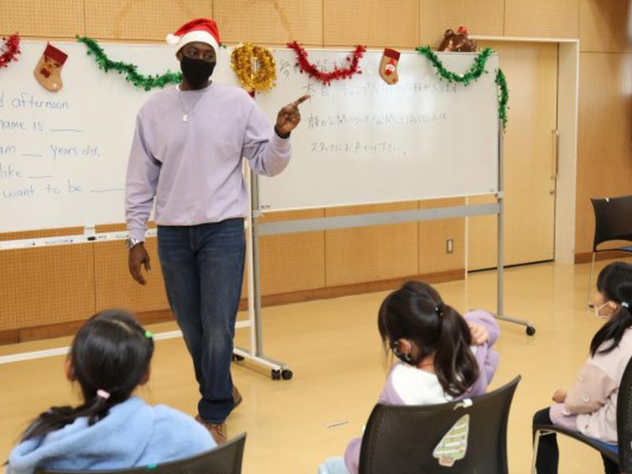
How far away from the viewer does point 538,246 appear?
27.1ft

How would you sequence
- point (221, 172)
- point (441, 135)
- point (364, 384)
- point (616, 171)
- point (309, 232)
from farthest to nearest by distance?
point (616, 171)
point (309, 232)
point (441, 135)
point (364, 384)
point (221, 172)

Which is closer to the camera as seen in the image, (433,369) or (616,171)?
(433,369)

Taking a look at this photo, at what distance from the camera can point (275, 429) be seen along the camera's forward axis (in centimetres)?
405

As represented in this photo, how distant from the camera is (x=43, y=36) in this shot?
5522 millimetres

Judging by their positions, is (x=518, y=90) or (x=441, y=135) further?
(x=518, y=90)

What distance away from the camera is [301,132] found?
5.15 metres

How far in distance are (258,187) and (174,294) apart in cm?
131

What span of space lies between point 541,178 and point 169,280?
5255 mm

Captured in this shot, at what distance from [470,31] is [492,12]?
1.02ft

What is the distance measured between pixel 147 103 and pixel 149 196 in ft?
1.27

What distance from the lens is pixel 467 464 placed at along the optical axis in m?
2.18

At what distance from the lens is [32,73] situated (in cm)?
432

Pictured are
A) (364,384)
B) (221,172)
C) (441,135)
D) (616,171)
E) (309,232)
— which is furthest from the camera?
(616,171)

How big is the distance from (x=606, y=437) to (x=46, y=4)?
4330mm

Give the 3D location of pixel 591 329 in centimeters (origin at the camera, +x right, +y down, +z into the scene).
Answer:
(180, 60, 575)

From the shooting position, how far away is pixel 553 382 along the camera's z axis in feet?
15.3

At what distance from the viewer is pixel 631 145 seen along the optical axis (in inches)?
336

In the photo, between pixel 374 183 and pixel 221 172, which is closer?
pixel 221 172

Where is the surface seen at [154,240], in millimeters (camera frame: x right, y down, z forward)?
(-1134, 26, 6198)

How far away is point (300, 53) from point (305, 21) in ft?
5.52

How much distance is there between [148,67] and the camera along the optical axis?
4619 millimetres

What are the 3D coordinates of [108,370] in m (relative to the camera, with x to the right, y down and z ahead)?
(-0.42, 0.27, 1.79)
